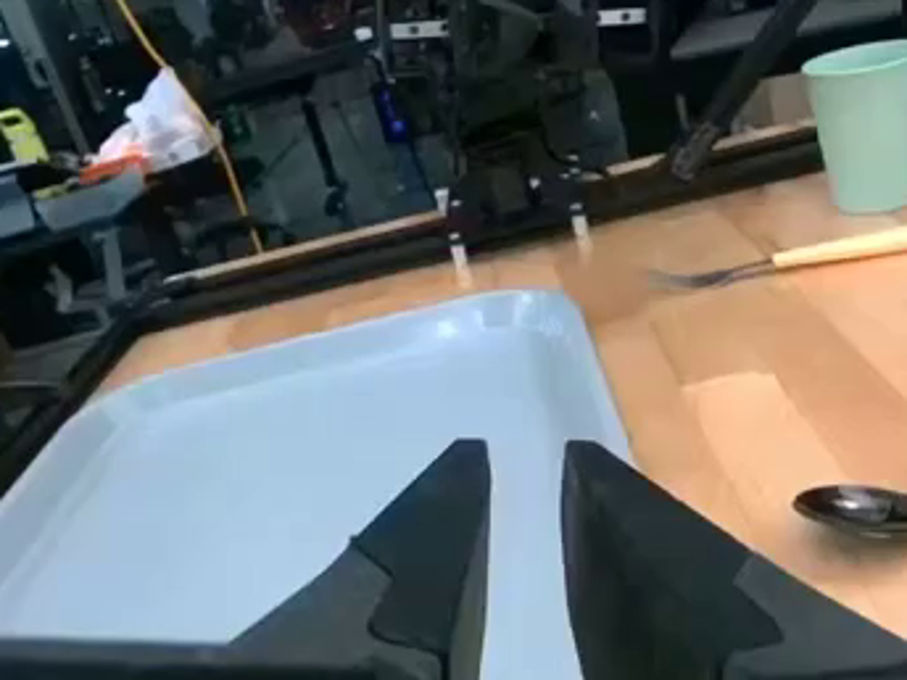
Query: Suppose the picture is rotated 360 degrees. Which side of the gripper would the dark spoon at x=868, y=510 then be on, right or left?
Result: right
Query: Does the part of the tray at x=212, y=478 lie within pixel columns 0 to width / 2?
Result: yes
